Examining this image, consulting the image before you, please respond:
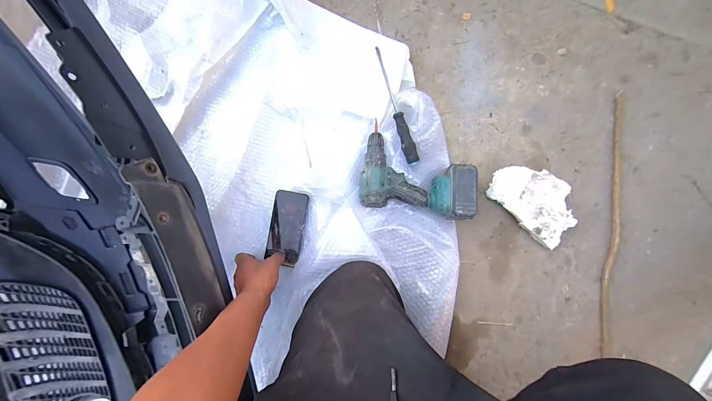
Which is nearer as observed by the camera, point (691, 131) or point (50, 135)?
point (50, 135)

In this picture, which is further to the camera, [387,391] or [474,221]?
[474,221]

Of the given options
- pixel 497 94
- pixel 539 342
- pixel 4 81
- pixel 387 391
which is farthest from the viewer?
pixel 497 94

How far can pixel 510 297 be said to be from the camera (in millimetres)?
662

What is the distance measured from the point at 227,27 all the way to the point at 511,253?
2.685 ft

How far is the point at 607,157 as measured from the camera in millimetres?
691

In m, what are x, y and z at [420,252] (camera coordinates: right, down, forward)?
(0.137, 0.112, 0.645)

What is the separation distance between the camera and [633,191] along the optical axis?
677mm

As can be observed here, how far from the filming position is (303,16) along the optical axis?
70.8 cm

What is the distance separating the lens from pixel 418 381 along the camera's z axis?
403 millimetres

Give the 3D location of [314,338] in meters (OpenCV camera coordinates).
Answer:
(-0.065, 0.220, 0.480)

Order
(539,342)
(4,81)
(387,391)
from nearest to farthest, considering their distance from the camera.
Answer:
(387,391)
(4,81)
(539,342)

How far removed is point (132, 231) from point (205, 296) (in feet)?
0.685

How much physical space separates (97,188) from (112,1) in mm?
513

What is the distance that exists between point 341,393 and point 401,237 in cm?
32.7

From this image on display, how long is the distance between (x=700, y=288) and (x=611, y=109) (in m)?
0.437

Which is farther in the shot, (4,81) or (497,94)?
(497,94)

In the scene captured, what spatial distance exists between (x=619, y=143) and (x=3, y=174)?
48.84 inches

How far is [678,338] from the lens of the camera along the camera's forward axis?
641 millimetres

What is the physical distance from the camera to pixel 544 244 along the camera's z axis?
65.2 centimetres

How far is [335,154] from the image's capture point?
686 mm

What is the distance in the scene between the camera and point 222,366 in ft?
1.183

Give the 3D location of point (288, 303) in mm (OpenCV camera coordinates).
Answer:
(-146, 224, 652)
